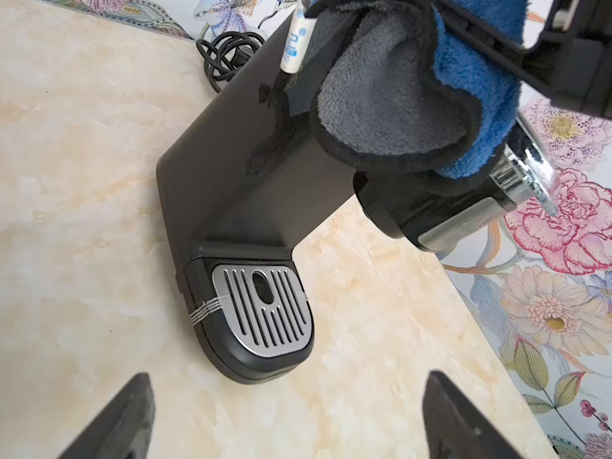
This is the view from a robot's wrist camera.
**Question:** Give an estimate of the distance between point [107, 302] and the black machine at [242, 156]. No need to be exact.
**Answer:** 5 inches

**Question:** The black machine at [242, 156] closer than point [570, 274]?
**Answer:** Yes

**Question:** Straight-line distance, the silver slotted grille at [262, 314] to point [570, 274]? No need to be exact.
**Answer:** 19 inches

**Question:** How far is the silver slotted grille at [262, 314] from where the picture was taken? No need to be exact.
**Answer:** 11 inches

